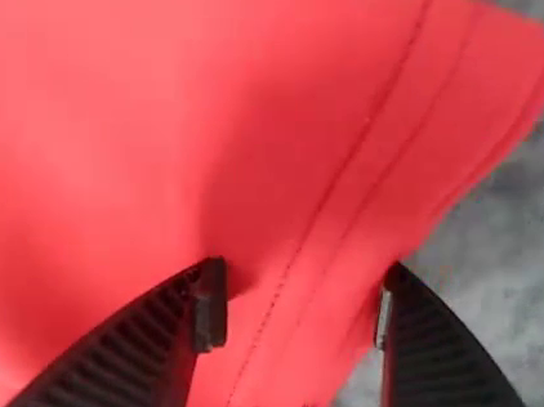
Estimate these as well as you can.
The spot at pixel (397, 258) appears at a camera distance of 0.116 m.
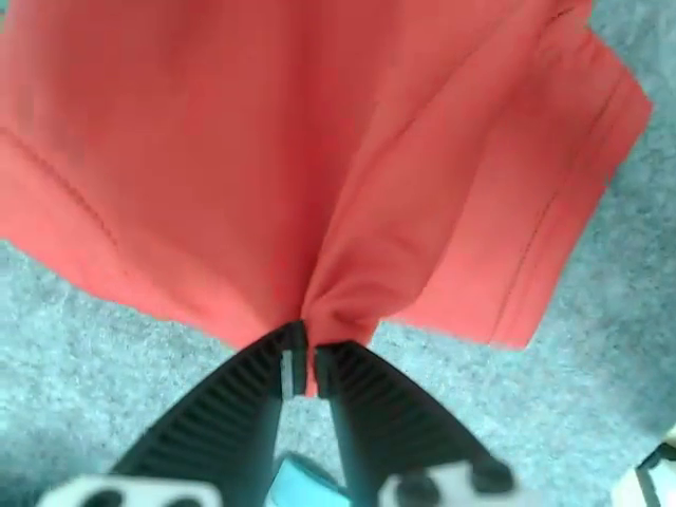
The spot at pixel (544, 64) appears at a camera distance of 0.149 m.
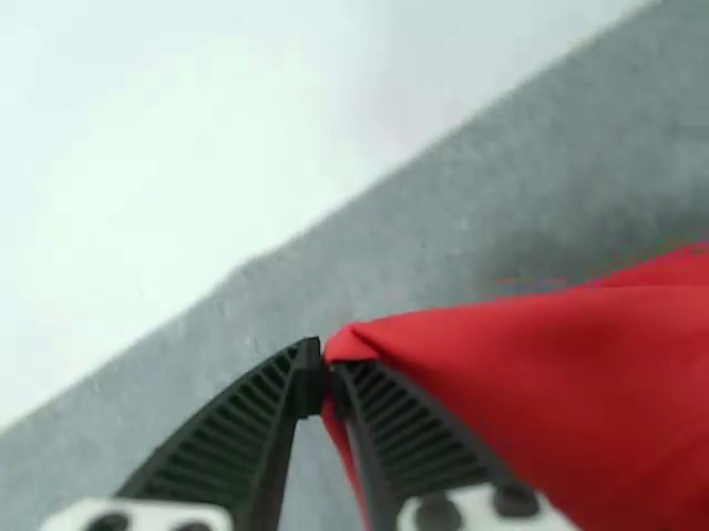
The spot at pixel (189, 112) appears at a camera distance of 0.324 m.
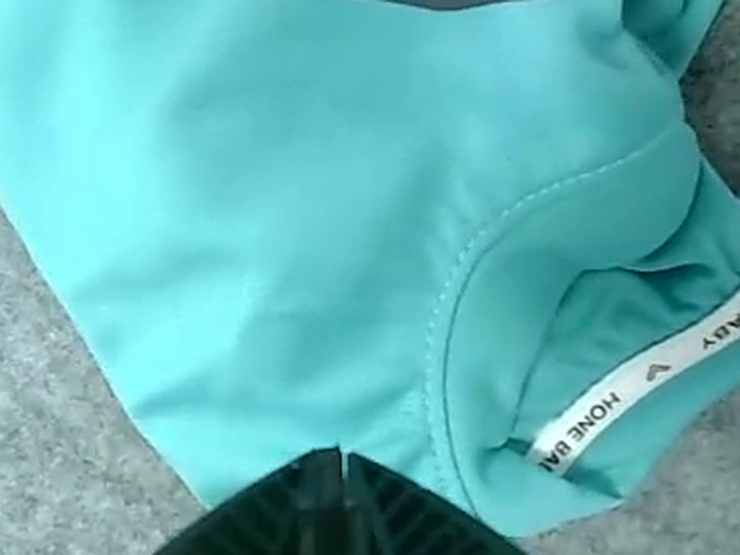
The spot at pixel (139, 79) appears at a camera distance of 0.157 m.
